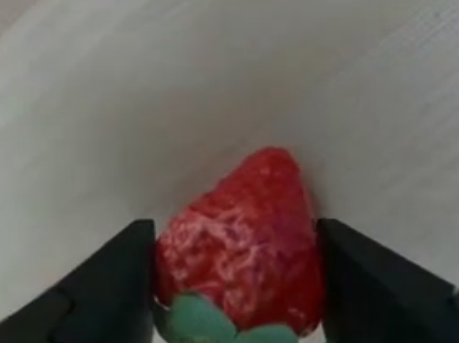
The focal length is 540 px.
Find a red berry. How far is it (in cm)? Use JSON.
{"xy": [239, 256], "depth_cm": 9.5}
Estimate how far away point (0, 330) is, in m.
0.062
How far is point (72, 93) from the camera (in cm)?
11.8
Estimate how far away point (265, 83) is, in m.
0.114
